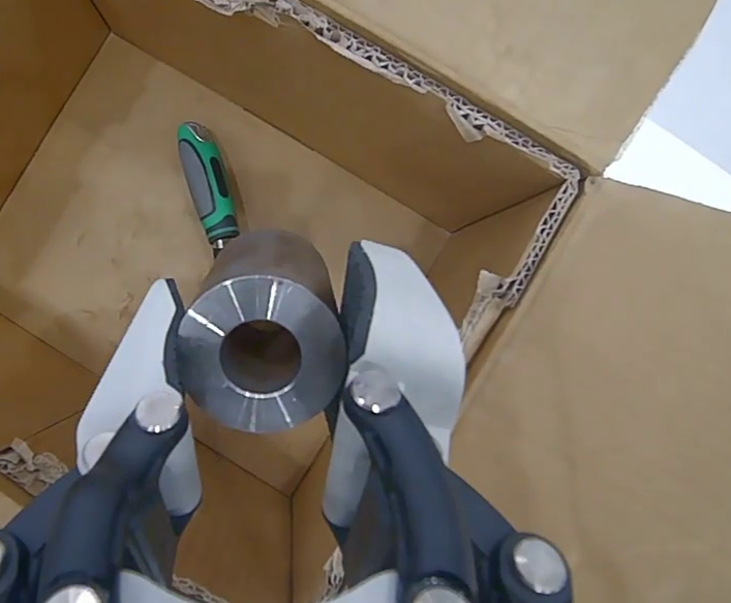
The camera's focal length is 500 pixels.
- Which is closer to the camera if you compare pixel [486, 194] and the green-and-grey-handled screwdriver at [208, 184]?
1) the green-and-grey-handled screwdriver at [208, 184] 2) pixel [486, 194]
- 2
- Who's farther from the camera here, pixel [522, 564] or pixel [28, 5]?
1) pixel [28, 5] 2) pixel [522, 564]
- 1
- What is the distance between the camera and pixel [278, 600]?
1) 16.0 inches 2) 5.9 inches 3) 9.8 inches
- 3
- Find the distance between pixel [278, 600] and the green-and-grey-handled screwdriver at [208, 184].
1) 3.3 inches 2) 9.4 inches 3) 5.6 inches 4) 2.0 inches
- 2
